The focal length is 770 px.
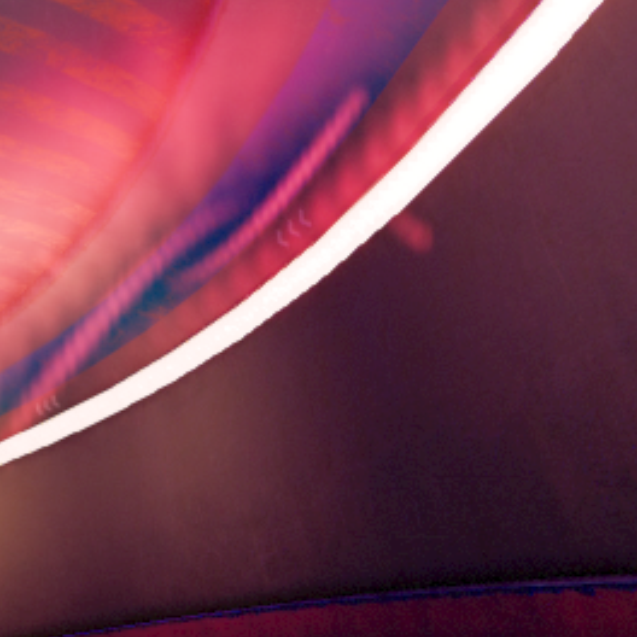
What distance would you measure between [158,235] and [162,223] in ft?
2.01

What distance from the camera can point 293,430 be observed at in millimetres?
18403

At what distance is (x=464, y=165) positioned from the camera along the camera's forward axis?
41.0ft

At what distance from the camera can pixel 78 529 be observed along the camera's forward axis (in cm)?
2614

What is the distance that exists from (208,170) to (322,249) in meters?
3.09

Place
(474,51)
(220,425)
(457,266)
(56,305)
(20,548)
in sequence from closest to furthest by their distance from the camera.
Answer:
1. (474,51)
2. (457,266)
3. (220,425)
4. (56,305)
5. (20,548)

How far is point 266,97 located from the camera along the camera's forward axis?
1444cm

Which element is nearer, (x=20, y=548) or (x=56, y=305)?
(x=56, y=305)

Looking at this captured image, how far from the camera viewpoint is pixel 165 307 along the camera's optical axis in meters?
21.6

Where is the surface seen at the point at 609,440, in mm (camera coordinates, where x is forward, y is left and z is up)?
(10840, -3631, -1505)

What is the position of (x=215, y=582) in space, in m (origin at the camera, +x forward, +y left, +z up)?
(21.35, 2.93, -7.03)

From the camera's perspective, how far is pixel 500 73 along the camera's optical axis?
38.9 feet

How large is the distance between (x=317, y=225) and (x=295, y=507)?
22.1 ft

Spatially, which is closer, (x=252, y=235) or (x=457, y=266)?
(x=457, y=266)

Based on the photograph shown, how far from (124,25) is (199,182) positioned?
14.8 feet

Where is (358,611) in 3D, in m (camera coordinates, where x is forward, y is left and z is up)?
(15.90, -0.62, -5.62)

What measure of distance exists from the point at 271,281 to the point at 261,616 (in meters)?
7.88

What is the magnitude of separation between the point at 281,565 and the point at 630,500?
10.4 m

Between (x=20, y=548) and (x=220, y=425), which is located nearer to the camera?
(x=220, y=425)

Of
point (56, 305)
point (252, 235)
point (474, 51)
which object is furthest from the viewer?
point (56, 305)

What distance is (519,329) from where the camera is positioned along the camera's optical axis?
1204cm

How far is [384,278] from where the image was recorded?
1504 cm

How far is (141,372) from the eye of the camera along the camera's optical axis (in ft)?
79.9
